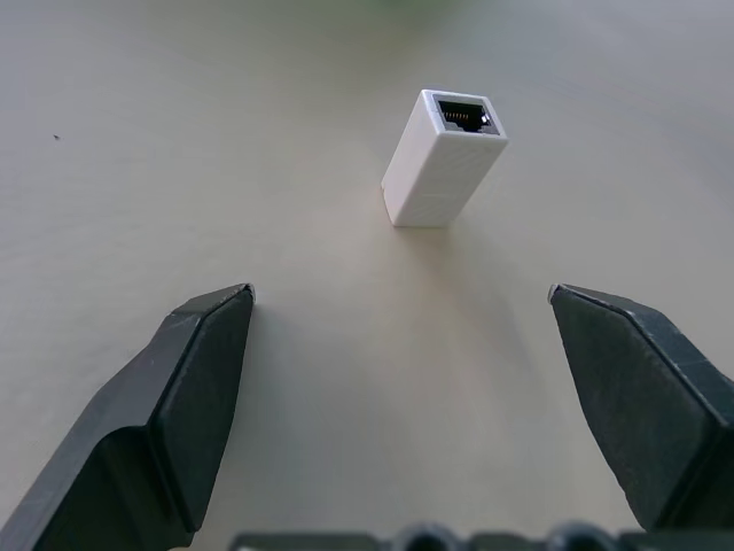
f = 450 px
Estimate the camera's range to the spot at pixel column 429, row 460.
9.6 cm
From where the camera is, is the spot at pixel column 204, row 312 the more distant one compared to the spot at pixel column 305, row 320?
nope
Which is the closer of the two, the spot at pixel column 469, row 260 or the spot at pixel column 457, row 145?
the spot at pixel column 457, row 145
